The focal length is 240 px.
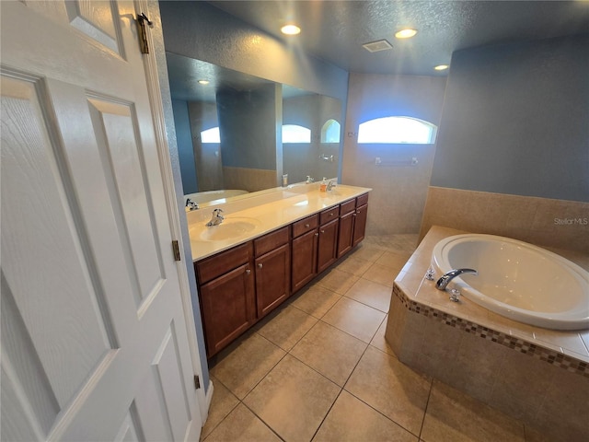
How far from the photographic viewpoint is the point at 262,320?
1993 mm

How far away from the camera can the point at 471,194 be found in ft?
8.14

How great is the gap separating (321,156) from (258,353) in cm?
231

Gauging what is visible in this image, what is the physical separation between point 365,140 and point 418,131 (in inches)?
30.0

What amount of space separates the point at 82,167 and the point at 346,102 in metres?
3.30

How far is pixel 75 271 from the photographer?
464 millimetres

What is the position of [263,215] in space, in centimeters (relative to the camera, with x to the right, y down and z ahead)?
(-26, -5, 206)

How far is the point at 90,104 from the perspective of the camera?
1.71 ft

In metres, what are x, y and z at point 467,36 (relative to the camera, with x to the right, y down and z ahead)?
(1.42, -1.52, 2.00)

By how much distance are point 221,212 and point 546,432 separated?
7.59 ft

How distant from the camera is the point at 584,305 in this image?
1418 millimetres

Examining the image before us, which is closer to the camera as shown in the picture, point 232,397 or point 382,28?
point 232,397

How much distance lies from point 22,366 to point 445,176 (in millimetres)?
3074

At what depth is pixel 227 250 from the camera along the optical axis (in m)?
1.47

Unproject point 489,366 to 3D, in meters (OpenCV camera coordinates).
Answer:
(1.09, 0.81, 1.36)

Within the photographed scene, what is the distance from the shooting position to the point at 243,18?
1.73 m

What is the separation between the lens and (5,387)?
1.08ft

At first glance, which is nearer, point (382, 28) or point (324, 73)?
point (382, 28)

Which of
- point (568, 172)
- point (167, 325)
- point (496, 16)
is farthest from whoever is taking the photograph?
point (568, 172)

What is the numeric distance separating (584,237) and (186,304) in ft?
10.3

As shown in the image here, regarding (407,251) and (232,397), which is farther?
(407,251)

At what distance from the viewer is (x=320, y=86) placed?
106 inches

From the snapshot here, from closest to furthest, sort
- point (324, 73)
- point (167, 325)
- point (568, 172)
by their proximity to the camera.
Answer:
point (167, 325) < point (568, 172) < point (324, 73)
